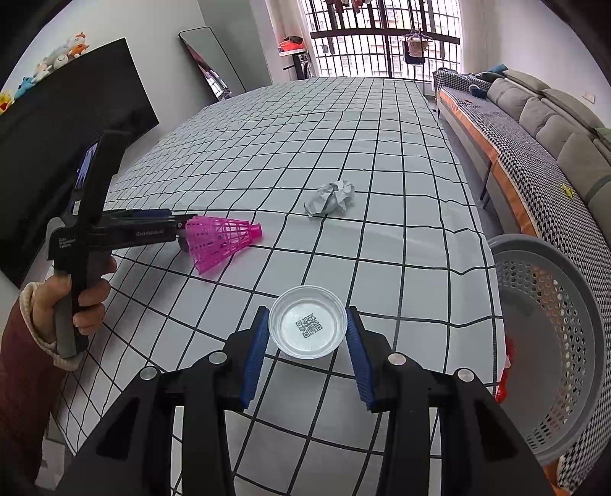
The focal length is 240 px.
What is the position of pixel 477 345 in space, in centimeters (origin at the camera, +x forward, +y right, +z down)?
(11.7, 11.3, 5.6)

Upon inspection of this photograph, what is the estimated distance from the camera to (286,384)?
141 millimetres

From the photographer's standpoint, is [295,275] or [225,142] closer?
[295,275]

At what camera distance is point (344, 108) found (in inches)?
17.51

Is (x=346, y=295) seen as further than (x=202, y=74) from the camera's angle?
No

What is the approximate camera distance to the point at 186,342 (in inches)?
6.75

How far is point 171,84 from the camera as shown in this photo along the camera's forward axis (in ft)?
4.094

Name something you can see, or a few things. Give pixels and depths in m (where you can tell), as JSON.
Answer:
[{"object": "QR code", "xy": [308, 327], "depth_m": 0.120}, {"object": "long grey sofa", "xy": [542, 125]}, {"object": "dark TV screen", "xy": [65, 144]}, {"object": "cone", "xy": [222, 240], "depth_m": 0.207}, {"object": "grey perforated basket", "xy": [553, 343]}, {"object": "crumpled white paper ball", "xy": [331, 197], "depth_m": 0.217}]

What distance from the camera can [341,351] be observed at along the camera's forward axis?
14.9 cm

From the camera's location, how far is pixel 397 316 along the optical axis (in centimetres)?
15.6

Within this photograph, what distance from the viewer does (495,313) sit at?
0.120 metres

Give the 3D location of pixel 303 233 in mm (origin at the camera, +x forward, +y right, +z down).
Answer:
(222, -4, -25)

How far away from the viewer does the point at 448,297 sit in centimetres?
15.3

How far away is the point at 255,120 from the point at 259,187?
0.330m

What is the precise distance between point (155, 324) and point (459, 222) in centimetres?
31.2

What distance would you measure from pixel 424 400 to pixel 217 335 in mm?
159

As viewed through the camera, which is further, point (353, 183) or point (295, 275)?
point (353, 183)

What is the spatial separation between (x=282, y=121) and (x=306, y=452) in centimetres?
54.7
